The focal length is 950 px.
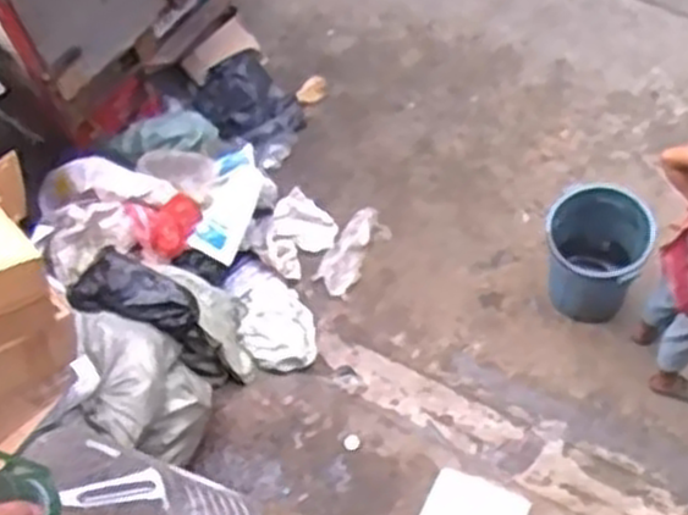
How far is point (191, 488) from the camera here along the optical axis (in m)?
0.854

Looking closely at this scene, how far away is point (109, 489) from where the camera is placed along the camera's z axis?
0.696 meters

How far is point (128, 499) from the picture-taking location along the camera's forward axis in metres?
0.697

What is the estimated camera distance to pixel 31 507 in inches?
25.09

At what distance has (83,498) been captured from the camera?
0.688m

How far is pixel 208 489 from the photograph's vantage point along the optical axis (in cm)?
85.7

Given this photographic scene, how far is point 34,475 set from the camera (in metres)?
0.683
